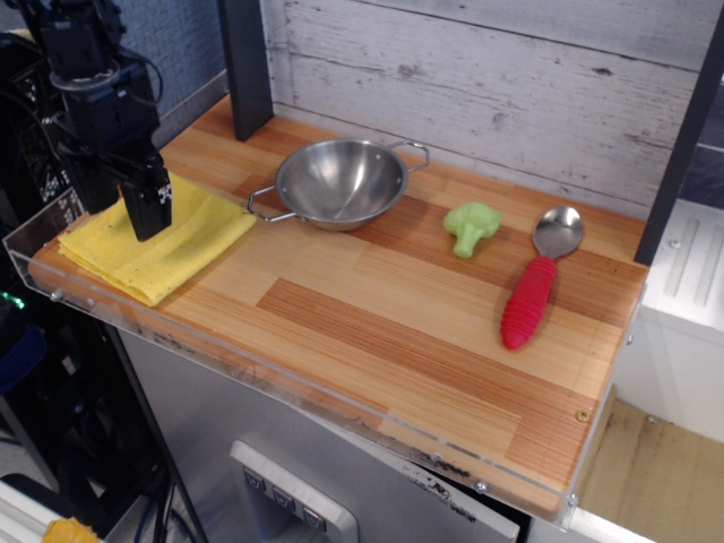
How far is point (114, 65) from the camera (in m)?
0.416
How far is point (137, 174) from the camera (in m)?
0.432
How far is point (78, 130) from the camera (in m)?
0.436
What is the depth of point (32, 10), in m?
0.394
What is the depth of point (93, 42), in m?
0.392
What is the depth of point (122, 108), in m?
0.428
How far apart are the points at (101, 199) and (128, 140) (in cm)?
7.6
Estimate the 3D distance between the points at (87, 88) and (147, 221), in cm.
9.0
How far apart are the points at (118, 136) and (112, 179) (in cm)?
6.9
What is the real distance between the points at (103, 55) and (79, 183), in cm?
10.4
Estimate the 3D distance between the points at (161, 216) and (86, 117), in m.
0.080
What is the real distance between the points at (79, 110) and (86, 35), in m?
0.050
